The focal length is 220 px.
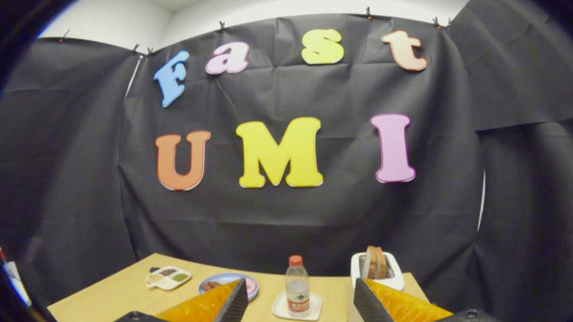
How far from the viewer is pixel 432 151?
2.359 feet

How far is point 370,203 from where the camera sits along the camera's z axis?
0.758m

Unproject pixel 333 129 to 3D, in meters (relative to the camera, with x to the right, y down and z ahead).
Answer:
(0.180, -0.143, 0.829)

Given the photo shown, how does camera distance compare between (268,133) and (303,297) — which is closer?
(303,297)

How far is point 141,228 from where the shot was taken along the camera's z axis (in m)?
0.944

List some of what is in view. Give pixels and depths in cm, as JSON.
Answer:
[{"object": "white divided dish", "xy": [168, 276], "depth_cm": 60.8}, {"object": "white square coaster", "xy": [313, 308], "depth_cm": 45.9}]

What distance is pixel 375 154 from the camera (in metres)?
0.773

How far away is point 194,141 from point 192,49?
0.703m

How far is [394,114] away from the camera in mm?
769

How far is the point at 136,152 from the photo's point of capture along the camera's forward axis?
989 mm

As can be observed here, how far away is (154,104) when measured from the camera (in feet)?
3.423

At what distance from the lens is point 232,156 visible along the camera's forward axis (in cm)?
90.9

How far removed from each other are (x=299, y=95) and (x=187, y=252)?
0.977 m

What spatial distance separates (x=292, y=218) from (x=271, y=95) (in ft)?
1.942

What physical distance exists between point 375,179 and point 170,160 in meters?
0.937

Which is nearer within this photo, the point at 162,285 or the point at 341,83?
the point at 162,285

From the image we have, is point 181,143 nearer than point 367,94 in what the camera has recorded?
No

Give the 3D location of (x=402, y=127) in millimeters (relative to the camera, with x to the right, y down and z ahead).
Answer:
(444, -162, 755)
